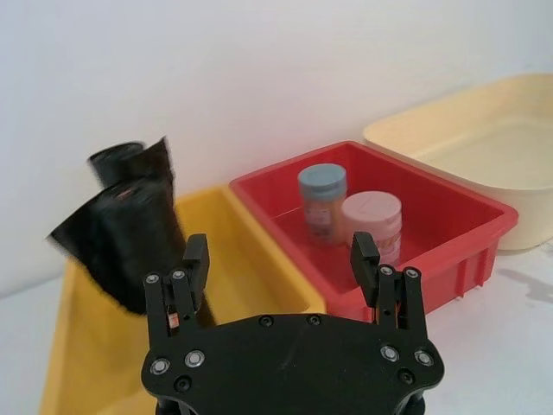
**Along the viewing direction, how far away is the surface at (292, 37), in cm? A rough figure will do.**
Approximately 44 centimeters

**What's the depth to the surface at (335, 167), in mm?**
Approximately 366 millimeters

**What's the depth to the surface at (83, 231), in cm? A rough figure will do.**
Approximately 21 centimeters

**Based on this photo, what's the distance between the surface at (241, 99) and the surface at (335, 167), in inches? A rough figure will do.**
Approximately 7 inches

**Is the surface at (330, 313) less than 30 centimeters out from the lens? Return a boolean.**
True

